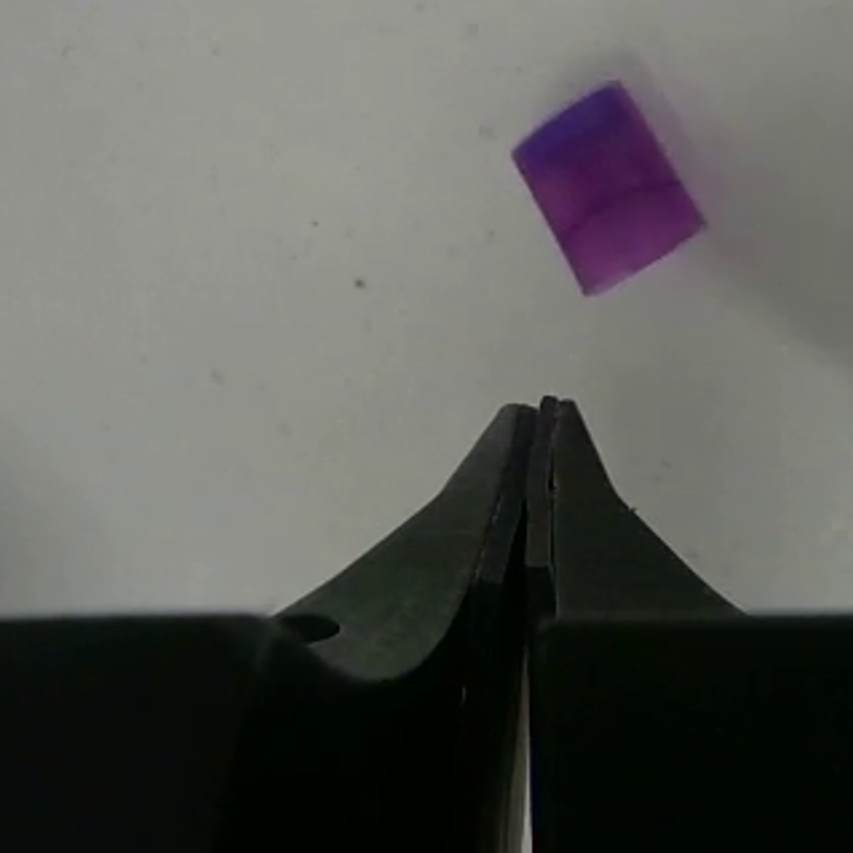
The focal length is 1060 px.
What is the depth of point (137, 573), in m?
0.297
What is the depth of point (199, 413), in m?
0.271
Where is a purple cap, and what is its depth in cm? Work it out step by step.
Position in the image: (602, 180)
Edge pixels: (561, 114), (648, 264)
Size in pixels = √((648 - 561)² + (264 - 114)²) = 173 px
True size ≈ 3.1 cm
Distance = focal length × true size / size in pixels = 1060 × 3.1 / 173 = 19.0 cm
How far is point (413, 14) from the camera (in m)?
0.215
